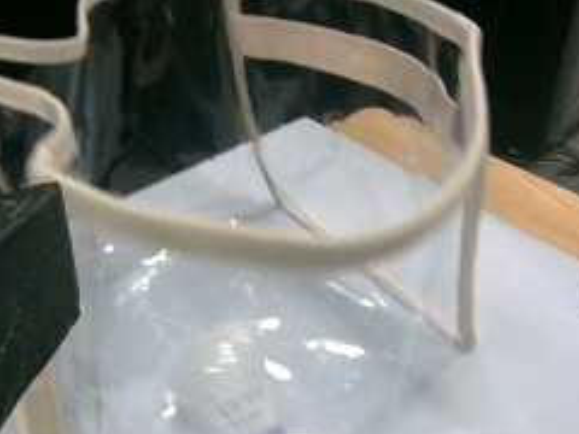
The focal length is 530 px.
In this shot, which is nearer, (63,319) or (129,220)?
(63,319)

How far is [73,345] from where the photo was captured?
14.26 inches

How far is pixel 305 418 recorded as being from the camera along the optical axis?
305mm

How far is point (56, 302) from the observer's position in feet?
0.276

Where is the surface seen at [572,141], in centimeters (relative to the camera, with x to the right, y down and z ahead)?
(97.4, -26.1, 177.7)

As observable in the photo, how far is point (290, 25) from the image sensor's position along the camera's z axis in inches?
12.65

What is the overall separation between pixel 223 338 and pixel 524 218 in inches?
10.95

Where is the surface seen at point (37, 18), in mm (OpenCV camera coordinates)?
(-292, -231, 605)

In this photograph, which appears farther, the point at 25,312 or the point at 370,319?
the point at 370,319

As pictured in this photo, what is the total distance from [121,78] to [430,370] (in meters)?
0.281

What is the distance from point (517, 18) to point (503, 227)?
1216 mm

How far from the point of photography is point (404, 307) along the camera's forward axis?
1.188ft

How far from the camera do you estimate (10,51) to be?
0.860ft

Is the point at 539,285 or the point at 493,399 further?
the point at 539,285

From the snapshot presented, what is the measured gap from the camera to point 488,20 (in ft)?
4.771

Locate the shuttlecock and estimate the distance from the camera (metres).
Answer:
(252, 420), 0.307 metres

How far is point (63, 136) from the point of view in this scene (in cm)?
16.6
